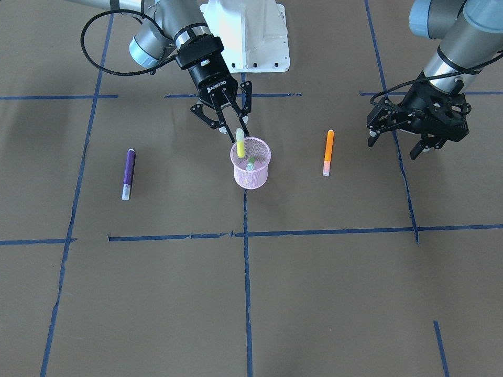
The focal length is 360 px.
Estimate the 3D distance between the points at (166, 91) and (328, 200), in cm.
52.9
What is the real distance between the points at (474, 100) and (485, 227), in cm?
37.9
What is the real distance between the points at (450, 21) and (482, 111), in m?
0.495
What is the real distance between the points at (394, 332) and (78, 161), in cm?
83.0
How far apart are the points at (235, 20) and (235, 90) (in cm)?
33.6
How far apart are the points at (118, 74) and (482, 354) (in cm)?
111.7
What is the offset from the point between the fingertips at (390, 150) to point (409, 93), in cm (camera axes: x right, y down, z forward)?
-0.3, -8.3, -10.9
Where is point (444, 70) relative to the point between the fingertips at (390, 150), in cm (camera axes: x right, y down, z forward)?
2.3, -10.0, -17.7
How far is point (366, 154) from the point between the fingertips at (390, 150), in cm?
20.6
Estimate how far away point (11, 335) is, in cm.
73.0
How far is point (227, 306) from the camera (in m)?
0.771
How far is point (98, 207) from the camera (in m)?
0.846
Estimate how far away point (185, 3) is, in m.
0.696
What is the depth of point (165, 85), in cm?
100.5
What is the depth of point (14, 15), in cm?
107.7
